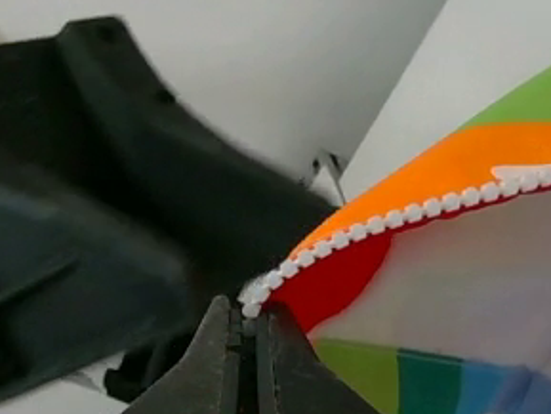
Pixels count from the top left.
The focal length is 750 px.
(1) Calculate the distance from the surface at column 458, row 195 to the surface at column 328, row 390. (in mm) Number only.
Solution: 56
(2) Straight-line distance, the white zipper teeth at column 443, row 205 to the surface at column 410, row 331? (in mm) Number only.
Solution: 71
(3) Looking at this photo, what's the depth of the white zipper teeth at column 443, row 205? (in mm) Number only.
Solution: 139
